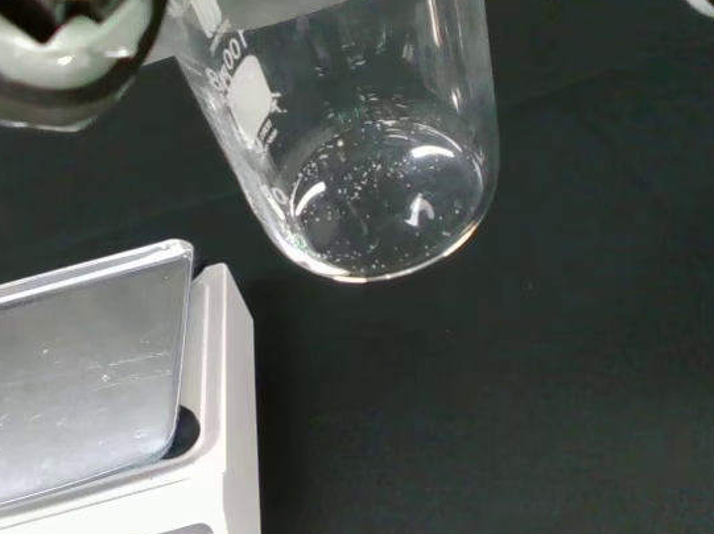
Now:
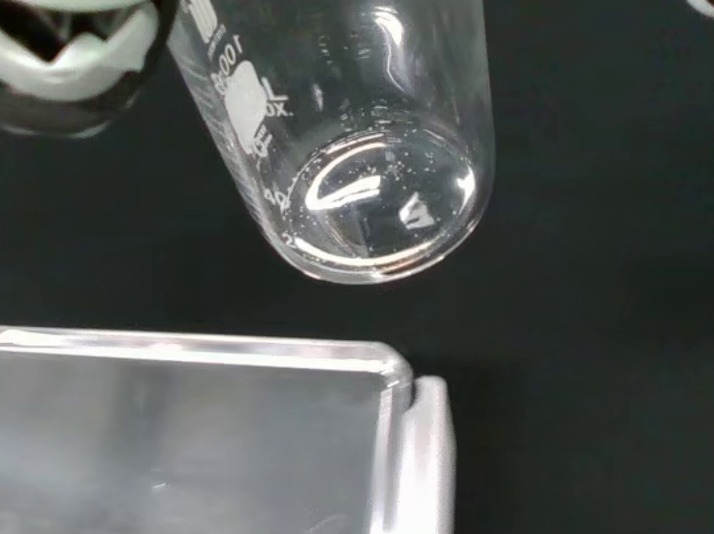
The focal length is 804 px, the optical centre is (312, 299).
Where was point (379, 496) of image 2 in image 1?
[181, 310]
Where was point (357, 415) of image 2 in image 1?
[165, 281]
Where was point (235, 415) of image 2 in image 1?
[88, 305]
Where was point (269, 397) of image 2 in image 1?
[109, 290]
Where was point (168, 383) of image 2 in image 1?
[42, 304]
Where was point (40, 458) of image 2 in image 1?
out of view
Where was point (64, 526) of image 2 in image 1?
out of view
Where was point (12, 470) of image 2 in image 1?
out of view
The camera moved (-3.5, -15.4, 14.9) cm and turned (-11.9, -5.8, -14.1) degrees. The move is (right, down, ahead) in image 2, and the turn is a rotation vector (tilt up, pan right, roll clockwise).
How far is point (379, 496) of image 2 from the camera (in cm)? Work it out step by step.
Match in image 1: (181, 310)
Lens distortion: small
With the camera's turn undone = (181, 310) rotated by (11.9, 5.8, 14.1) degrees = (283, 120)
Parallax in y = 120 - 496 = -376 px
Pixels from centre = 120 - 299 = -179 px
Depth = (focal length · move down - pixels from centre · move ahead) / parallax = (804 · (-15.4) - (-179) · 14.9) / (-376) = (-12381.6 - (-2667.1)) / (-376) = -9714.5 / (-376) = 25.8 cm
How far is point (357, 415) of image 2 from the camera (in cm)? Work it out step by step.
Match in image 1: (165, 281)
Lens distortion: small
With the camera's turn undone = (165, 281) rotated by (11.9, 5.8, 14.1) degrees = (274, 87)
Parallax in y = 87 - 415 = -328 px
Pixels from centre = 87 - 299 = -212 px
Depth = (focal length · move down - pixels from centre · move ahead) / parallax = (804 · (-15.4) - (-212) · 14.9) / (-328) = (-12381.6 - (-3158.8)) / (-328) = -9222.8 / (-328) = 28.1 cm
